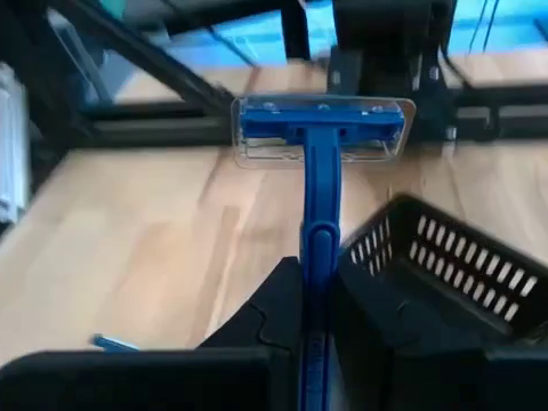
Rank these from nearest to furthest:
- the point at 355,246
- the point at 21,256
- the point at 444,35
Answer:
the point at 355,246
the point at 444,35
the point at 21,256

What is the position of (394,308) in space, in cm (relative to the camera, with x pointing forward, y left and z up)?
(7.1, -2.3, -2.0)

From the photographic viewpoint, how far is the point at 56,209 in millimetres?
385

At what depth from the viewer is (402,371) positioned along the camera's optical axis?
5.4cm

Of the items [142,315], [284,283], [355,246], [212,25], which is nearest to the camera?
[284,283]

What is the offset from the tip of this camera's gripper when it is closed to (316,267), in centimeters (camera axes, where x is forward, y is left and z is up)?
(-1.8, 0.3, 0.4)

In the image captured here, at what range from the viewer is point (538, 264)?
197 mm

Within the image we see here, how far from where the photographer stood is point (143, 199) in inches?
14.77

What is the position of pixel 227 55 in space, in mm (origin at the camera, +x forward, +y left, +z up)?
(558, 69, 226)

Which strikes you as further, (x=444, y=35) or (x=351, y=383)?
(x=444, y=35)

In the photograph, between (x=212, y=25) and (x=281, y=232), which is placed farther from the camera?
(x=212, y=25)

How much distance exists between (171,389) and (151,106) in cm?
47.2

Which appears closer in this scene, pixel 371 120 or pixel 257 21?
pixel 371 120

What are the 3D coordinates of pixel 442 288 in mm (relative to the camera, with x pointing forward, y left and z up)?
(249, -115, -57)

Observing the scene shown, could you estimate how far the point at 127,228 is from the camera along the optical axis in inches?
13.76

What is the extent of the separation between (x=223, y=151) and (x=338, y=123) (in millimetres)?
322

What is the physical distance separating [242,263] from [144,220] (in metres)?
0.12

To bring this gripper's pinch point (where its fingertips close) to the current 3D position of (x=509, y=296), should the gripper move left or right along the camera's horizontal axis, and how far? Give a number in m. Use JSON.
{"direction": "right", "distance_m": 0.126}

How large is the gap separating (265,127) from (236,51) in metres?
0.51

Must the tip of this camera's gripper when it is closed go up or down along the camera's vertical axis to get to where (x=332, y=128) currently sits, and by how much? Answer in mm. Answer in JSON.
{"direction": "up", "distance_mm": 39}

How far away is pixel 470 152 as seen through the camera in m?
0.35

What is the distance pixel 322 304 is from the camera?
92 millimetres

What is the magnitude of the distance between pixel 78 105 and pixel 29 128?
0.202ft

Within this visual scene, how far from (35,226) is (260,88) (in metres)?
0.29

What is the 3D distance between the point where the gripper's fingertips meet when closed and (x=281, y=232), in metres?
0.21

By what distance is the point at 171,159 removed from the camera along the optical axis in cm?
41.4

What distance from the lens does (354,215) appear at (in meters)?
0.32
